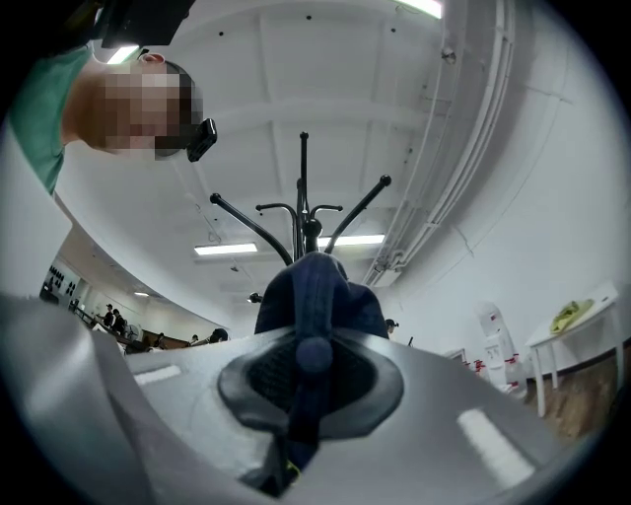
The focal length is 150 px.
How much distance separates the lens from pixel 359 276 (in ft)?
15.57

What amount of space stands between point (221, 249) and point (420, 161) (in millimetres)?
3852

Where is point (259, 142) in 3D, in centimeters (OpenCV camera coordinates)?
(-89.0, -172.4, 196.2)

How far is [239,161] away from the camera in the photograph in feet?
7.00

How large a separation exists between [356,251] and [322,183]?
6.471 feet

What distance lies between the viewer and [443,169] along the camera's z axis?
6.584 ft

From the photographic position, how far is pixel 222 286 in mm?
4667

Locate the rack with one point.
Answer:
[303, 198]

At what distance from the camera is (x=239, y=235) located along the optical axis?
10.739ft

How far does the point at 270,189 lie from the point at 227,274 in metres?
3.25

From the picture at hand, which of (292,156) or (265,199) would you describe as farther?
(265,199)

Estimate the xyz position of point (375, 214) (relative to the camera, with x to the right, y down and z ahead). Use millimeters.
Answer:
(1318, -828, 3146)

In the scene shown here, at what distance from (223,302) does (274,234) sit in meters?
3.44

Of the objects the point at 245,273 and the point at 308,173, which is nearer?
the point at 308,173

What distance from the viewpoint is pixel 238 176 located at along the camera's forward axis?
232.3 centimetres

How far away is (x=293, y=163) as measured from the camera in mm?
2280

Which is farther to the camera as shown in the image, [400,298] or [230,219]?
[400,298]

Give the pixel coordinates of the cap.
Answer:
(315, 296)

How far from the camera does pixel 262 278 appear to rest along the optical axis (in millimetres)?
4586
